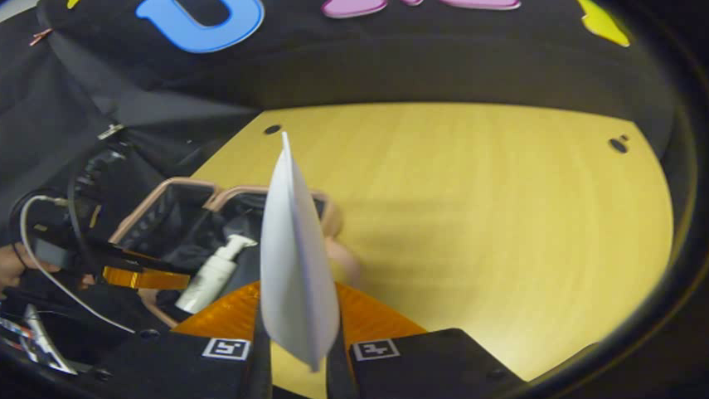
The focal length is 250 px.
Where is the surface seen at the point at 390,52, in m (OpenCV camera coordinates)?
(0.105, -0.358, 0.452)

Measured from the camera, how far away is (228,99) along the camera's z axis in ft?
2.20

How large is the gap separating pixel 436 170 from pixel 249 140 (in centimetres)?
52.1

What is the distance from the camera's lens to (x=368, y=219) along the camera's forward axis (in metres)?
0.40

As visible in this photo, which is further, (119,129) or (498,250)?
(119,129)

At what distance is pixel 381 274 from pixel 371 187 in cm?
17.7

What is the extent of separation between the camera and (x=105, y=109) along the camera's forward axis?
438 mm

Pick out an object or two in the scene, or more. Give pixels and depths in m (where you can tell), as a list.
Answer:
- white tube [293,270]
- table [468,211]: 0.368 m

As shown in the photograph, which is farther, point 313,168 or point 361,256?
point 313,168

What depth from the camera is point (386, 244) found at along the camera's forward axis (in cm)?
36.1

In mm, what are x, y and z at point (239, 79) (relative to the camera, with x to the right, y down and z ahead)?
(-300, -388, 570)

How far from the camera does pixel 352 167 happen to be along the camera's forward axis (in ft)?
1.59

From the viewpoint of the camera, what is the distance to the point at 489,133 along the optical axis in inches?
18.67

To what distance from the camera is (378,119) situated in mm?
583

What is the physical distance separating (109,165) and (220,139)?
1.537ft

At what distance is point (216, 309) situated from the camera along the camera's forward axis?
9.4 centimetres

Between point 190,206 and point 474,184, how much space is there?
1.796ft

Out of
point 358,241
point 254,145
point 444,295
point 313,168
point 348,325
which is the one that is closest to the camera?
point 348,325
